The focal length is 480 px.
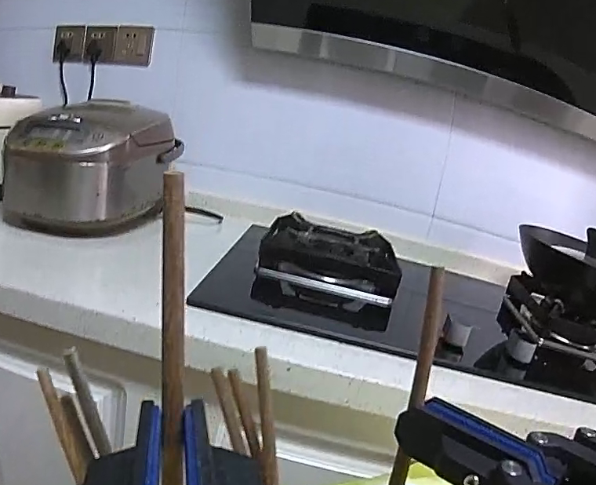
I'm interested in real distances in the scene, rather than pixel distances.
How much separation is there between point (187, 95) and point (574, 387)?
3.060 ft

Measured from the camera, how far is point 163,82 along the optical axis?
103.1 centimetres

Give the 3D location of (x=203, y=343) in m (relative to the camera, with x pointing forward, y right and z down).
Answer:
(0.497, -0.099, 0.106)

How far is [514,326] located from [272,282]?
42.6cm

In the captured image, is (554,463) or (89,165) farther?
(89,165)

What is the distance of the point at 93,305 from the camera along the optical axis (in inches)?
20.25

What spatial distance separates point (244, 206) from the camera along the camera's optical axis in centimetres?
105.0

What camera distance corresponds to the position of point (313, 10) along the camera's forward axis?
2.791 feet

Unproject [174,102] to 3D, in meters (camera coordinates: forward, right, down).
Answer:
(1.039, -0.264, -0.320)

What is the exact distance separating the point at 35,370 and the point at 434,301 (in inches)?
22.90

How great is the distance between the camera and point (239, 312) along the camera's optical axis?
1.867 ft

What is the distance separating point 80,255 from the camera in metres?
0.654

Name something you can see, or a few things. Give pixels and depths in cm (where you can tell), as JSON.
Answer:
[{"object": "white counter", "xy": [34, 267], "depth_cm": 58.2}, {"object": "black gas hob", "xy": [333, 267], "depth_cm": 72.2}, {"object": "upright wooden chopstick", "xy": [172, 282]}, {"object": "wok", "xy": [583, 260], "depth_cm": 66.9}]

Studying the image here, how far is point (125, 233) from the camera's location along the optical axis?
2.623 feet

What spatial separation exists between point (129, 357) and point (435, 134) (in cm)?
78.3

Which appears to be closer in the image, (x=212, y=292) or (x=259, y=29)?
(x=212, y=292)

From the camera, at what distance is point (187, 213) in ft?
3.261

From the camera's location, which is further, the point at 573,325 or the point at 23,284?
the point at 573,325
